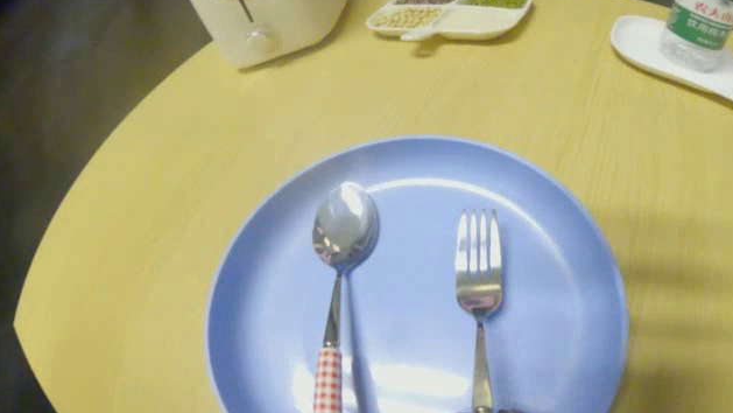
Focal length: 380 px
Prompt: For this image, determine the depth of the blue plate at column 550, row 221.
(a) 15.5 inches (b) 7.1 inches (c) 3.2 inches
Response: (b) 7.1 inches

Prompt: Which object has the greater depth, the spot at pixel column 415, row 184 or the fork at column 479, row 270?
(a) the fork at column 479, row 270 (b) the spot at pixel column 415, row 184
Response: (b) the spot at pixel column 415, row 184

Prompt: am i right that the spot at pixel column 332, row 216 is further from camera than the spoon at column 338, row 302
(a) No (b) Yes
Response: (b) Yes

Prompt: What's the camera depth reading for the spot at pixel column 502, row 205?
(a) 11.3 inches (b) 7.8 inches
Response: (b) 7.8 inches

Prompt: Please tell me the depth of the spot at pixel column 463, row 336 as seen from the camera.
(a) 4.3 inches (b) 6.6 inches
Response: (b) 6.6 inches

Prompt: The blue plate at column 550, row 221 and the spoon at column 338, row 302: distance?
(a) 4.7 inches (b) 16.8 inches (c) 8.9 inches (d) 31.7 inches
Response: (a) 4.7 inches

Prompt: Range to the spot at pixel column 719, row 48?
(a) 24.0 inches (b) 8.0 inches (c) 16.6 inches (d) 11.5 inches
Response: (b) 8.0 inches

